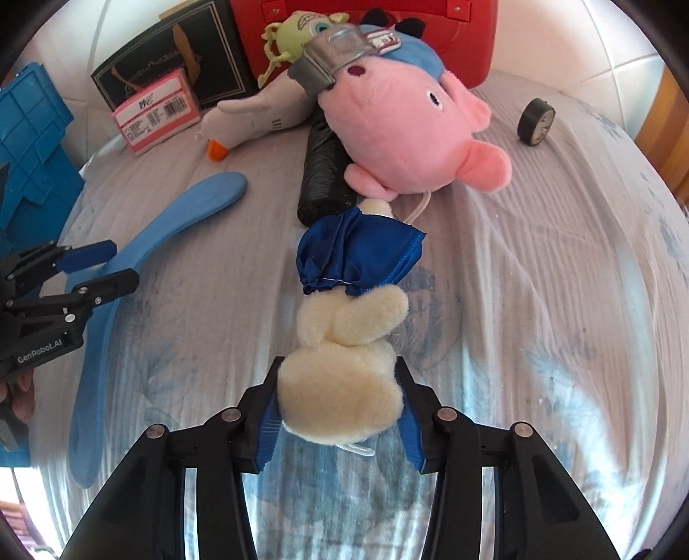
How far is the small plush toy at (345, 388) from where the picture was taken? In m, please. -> 0.082 meters
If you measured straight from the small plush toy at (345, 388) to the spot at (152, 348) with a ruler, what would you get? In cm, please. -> 15.3 centimeters
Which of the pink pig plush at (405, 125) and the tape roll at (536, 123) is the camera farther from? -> the tape roll
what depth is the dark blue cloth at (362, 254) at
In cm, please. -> 10.1 centimeters
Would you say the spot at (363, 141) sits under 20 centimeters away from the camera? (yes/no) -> yes
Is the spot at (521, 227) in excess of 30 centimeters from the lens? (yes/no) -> no
